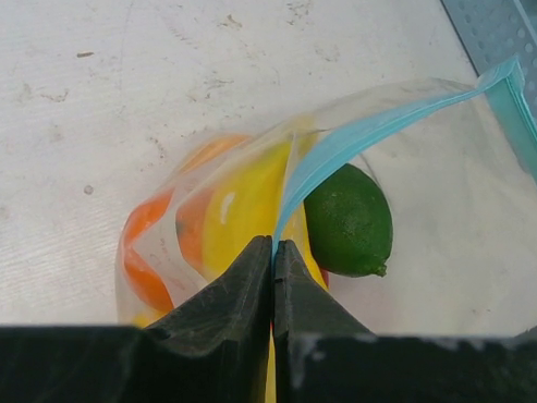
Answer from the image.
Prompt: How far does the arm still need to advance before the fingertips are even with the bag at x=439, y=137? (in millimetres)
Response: 246

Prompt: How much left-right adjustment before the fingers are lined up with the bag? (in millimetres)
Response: right by 144

